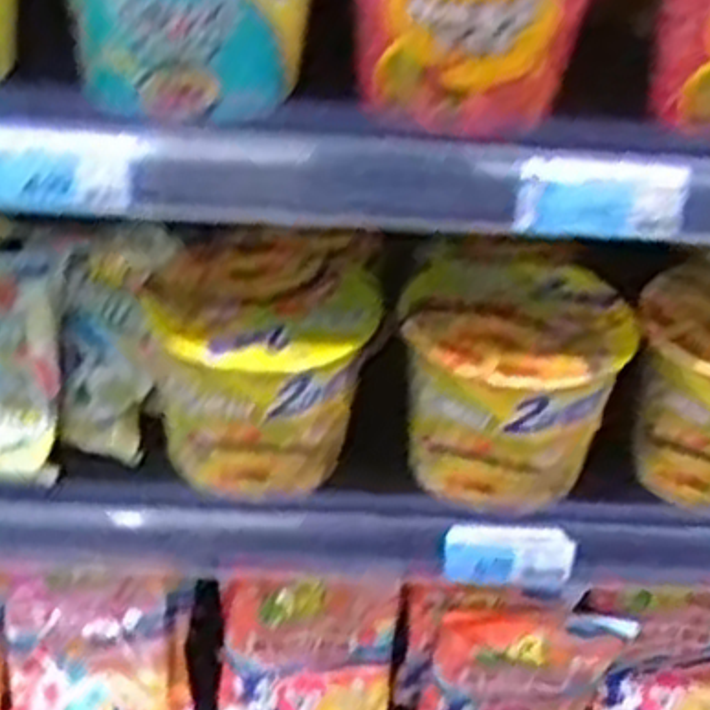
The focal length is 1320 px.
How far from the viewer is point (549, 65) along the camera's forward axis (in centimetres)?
66.5

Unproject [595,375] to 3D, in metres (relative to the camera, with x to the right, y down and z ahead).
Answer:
(0.133, 0.011, 0.736)

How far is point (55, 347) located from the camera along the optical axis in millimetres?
816

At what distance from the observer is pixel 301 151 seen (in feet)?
2.167

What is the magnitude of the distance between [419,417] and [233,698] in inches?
10.38

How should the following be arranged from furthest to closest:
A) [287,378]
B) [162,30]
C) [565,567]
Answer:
[565,567]
[287,378]
[162,30]

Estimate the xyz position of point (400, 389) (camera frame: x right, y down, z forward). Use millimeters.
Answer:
(28, 22, 823)

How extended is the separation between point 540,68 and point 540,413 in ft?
0.639

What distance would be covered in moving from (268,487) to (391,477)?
0.288 ft

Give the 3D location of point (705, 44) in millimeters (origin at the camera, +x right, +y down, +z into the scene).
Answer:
(167, -147, 642)

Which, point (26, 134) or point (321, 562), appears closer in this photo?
point (26, 134)

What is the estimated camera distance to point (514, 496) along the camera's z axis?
80.2 cm

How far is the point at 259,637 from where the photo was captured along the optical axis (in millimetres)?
885

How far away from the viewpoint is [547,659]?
86.9cm

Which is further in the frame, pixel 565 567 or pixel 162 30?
pixel 565 567

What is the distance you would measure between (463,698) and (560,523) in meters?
0.172

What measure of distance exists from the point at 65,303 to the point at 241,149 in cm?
25.3

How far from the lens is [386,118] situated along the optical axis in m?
0.673

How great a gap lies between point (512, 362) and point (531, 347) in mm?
19

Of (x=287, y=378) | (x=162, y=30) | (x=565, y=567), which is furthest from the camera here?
(x=565, y=567)

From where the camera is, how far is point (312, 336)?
0.748 m

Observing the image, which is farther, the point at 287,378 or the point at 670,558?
the point at 670,558

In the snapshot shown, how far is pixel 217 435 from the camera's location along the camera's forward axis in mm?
783
